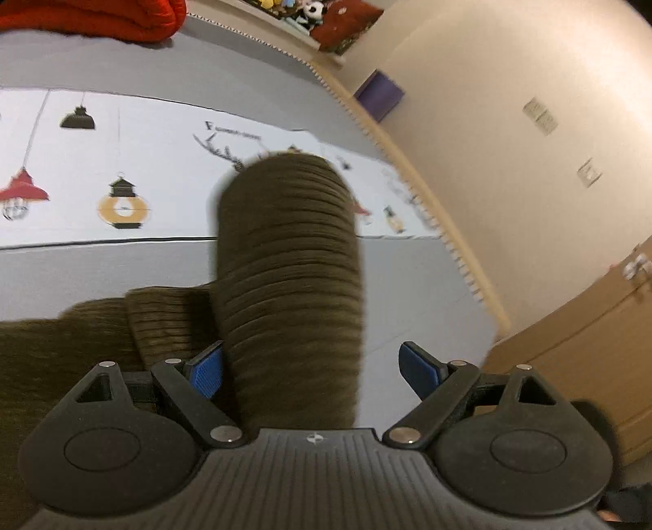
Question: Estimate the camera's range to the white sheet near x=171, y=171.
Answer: 360 mm

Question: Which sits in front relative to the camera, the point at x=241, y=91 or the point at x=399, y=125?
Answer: the point at x=241, y=91

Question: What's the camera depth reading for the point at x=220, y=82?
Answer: 607 mm

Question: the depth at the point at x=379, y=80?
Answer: 1261 mm

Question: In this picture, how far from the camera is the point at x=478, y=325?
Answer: 725 mm

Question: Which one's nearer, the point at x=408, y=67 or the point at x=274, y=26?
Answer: the point at x=274, y=26

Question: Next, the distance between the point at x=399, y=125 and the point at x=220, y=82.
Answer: 1068 mm

